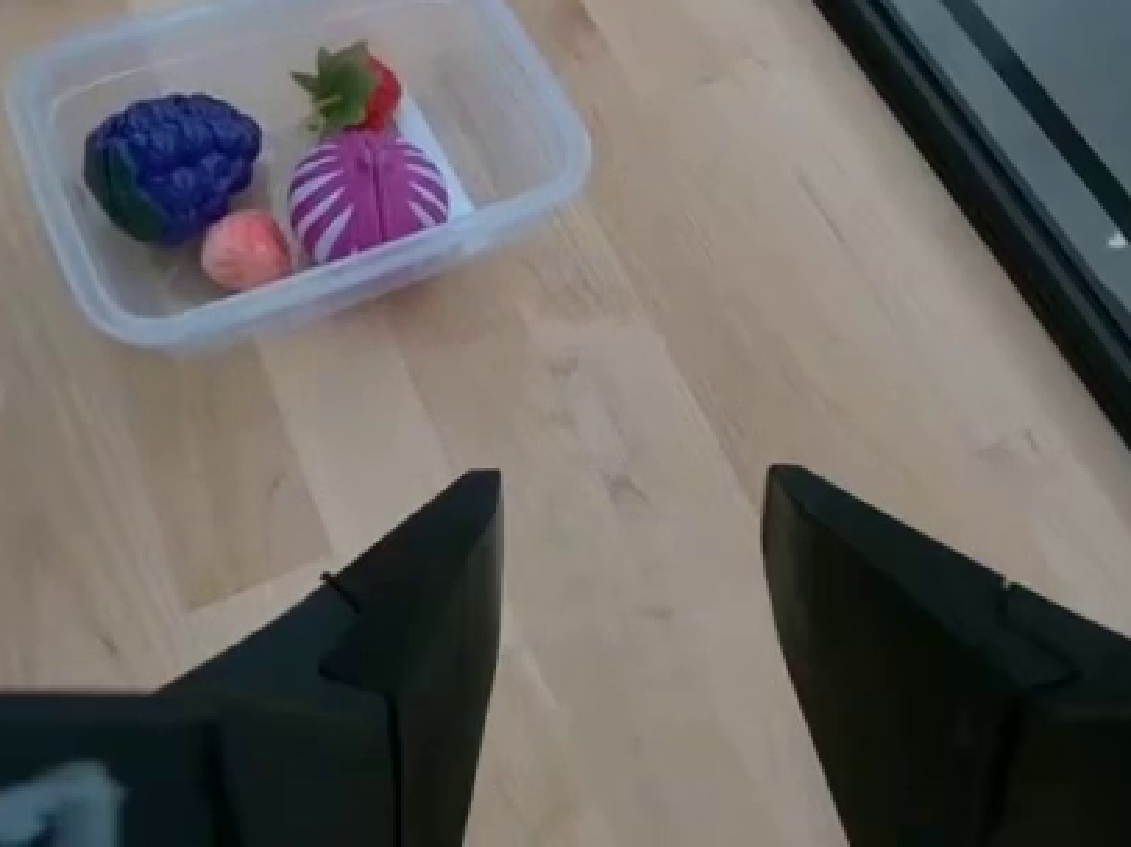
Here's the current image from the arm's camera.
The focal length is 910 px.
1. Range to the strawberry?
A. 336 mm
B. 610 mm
A
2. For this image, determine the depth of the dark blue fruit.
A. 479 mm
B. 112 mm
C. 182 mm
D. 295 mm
D
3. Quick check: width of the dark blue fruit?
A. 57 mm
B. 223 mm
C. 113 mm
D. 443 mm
A
